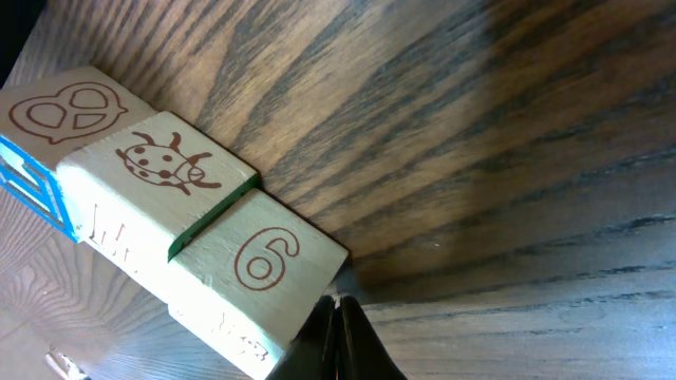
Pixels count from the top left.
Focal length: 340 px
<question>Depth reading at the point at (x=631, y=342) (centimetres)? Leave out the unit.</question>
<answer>6.5</answer>
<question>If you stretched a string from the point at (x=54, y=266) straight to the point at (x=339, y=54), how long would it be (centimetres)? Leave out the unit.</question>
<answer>30.1</answer>
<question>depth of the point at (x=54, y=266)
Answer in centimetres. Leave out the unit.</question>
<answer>25.6</answer>
